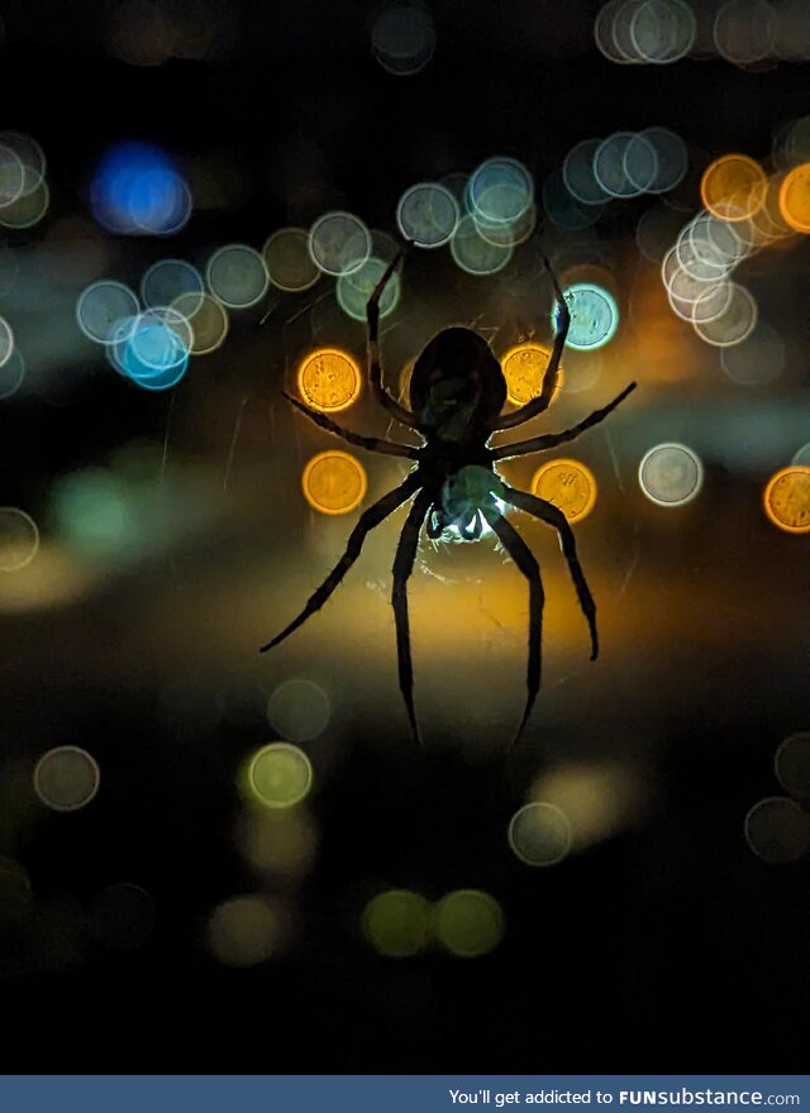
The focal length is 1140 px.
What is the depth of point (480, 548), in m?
0.083
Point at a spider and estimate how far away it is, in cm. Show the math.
Pixel: (457, 473)
Edge pixels: (404, 249), (419, 739)
Size in pixels = √((419 − 404)² + (739 − 249)²) = 490 px
Physical size ≈ 3.4 cm
Depth = focal length × physical size ÷ size in pixels = 1140 × 3.4 ÷ 490 = 7.9 cm
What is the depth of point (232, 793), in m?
0.104
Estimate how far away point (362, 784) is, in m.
0.103
